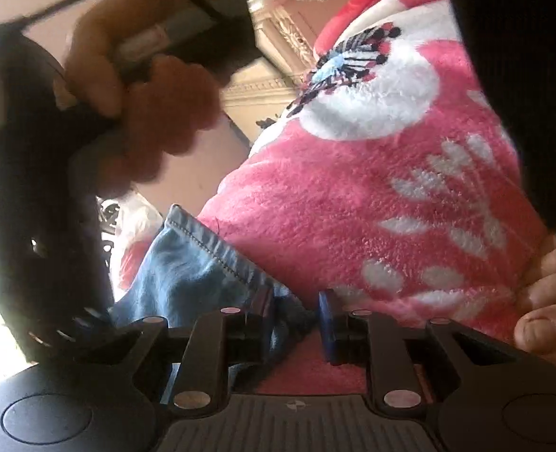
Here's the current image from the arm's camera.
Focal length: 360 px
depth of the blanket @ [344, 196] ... 21.1 centimetres
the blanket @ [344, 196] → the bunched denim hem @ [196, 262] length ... 9.5 centimetres
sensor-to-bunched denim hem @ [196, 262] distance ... 19.8 centimetres
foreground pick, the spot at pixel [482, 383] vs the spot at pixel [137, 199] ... the spot at pixel [482, 383]
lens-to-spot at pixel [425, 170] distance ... 19.4 centimetres
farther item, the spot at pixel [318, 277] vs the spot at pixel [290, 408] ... the spot at pixel [318, 277]
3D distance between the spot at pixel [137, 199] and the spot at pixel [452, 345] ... 140.1 centimetres
